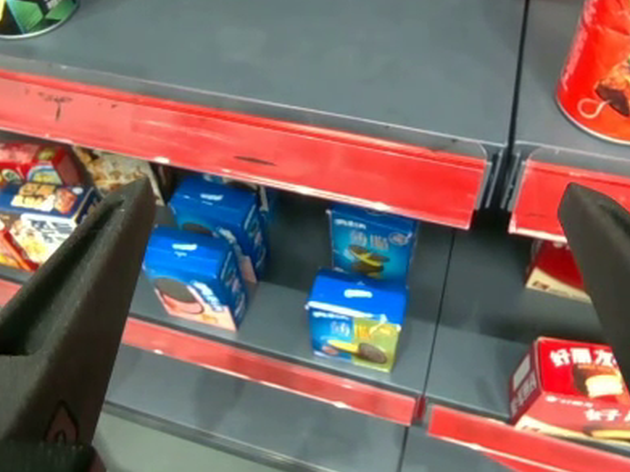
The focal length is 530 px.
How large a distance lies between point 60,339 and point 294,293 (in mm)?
604

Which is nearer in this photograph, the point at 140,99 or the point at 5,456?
the point at 5,456

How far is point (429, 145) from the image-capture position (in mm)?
277

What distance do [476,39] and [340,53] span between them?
0.275ft

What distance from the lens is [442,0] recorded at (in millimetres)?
342

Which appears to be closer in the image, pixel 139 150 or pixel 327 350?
pixel 139 150

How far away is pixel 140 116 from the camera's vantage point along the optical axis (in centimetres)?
30.7

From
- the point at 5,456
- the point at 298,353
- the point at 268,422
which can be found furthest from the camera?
the point at 268,422

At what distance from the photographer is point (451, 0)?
0.342 metres

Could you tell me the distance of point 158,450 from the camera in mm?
1084

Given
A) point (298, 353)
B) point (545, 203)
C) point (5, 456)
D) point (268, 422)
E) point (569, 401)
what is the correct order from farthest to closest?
point (268, 422) → point (298, 353) → point (569, 401) → point (545, 203) → point (5, 456)

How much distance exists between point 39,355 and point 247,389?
100.9 centimetres

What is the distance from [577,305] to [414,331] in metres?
0.212

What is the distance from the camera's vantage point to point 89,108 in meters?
0.316

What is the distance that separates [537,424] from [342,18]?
479 mm

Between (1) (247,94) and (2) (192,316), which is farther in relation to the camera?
(2) (192,316)

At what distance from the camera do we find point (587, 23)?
242 millimetres

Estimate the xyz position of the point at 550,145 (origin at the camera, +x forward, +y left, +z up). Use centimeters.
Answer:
(26.7, -12.1, 4.6)

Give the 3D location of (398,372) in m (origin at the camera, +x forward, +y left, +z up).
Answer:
(0.639, -0.101, -0.163)

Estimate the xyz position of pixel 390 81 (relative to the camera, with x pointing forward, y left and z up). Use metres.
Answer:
(0.299, -0.044, 0.089)

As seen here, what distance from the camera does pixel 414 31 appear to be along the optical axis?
1.066 ft

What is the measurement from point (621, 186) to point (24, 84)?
0.343 metres

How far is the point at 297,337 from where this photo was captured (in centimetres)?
64.8
